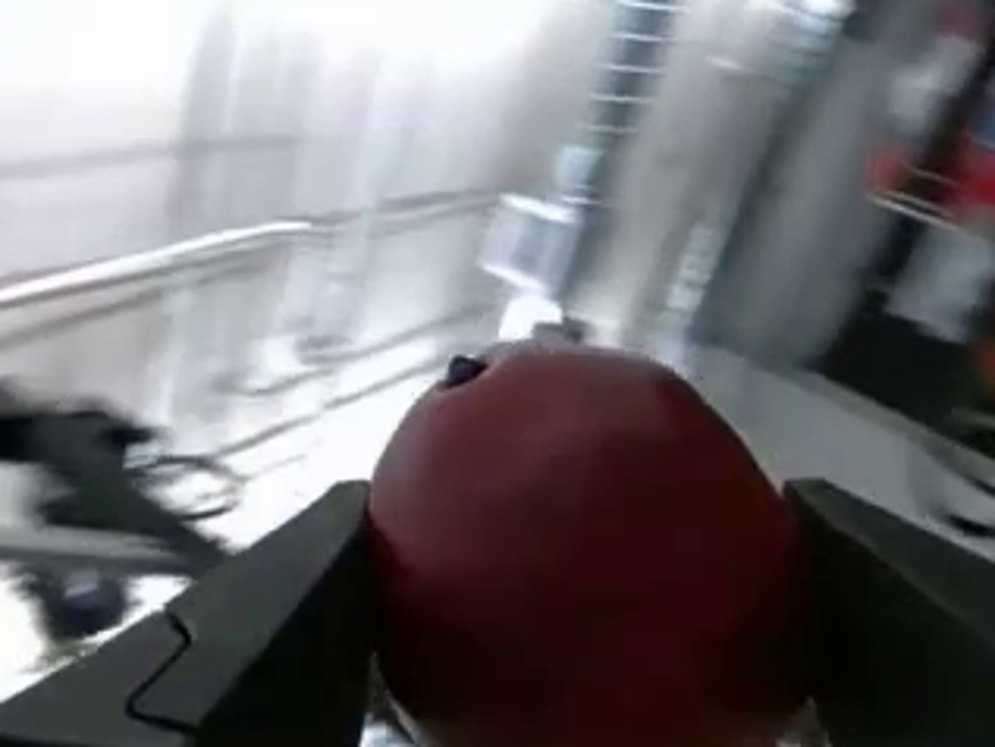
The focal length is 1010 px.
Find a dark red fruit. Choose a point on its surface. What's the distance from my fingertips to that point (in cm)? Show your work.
Where the fingertips would meet: pixel (575, 519), depth ≈ 10.9 cm
Dark red fruit: pixel (575, 575), depth ≈ 8.5 cm
Forward = object depth − fingertip depth = 8.5 − 10.9 = -2.4 cm
Right of the fingertips ≈ -0.2 cm
Down from the fingertips ≈ 0.1 cm
Distance = √(forward² + right² + down²) = √((-2.4)² + (-0.2)² + 0.1²) = 2.4 cm
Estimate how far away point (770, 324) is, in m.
3.899
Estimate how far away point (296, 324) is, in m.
2.884
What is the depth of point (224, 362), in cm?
271.0
